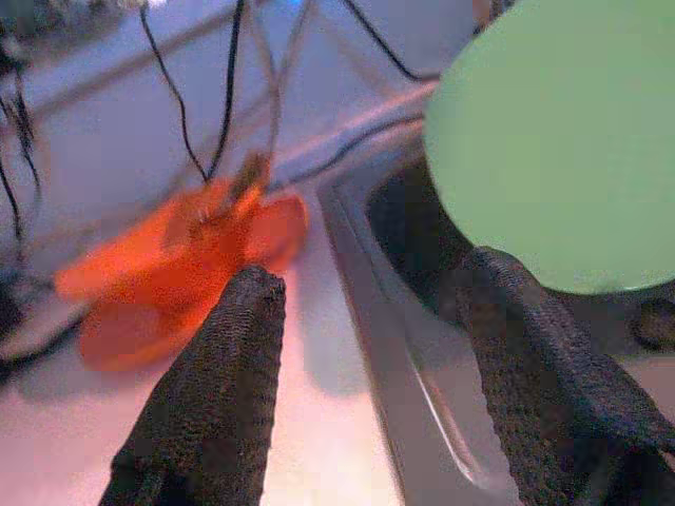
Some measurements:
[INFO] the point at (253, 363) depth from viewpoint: 7.5 cm
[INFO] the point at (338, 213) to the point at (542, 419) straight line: 35.2 cm
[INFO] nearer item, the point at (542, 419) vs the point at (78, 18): The point at (542, 419)
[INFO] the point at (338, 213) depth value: 41.0 cm
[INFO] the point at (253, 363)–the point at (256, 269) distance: 2.9 cm
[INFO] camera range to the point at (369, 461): 17.0 cm
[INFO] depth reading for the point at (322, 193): 46.9 cm
